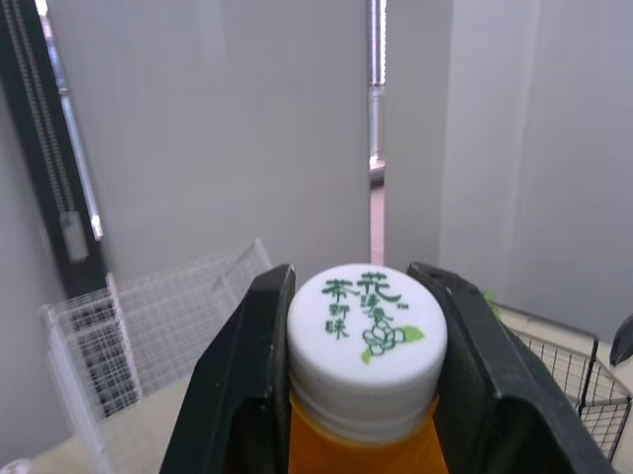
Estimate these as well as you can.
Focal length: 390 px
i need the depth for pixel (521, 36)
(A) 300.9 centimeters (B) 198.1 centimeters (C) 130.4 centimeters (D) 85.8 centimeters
D
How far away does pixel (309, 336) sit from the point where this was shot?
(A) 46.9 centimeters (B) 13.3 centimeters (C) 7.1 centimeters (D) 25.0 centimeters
C
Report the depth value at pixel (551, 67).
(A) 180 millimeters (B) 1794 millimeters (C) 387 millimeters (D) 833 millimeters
D
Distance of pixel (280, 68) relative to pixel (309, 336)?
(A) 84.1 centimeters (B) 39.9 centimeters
A
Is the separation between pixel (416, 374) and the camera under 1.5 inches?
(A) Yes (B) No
B
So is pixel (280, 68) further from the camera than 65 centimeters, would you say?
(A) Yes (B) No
A
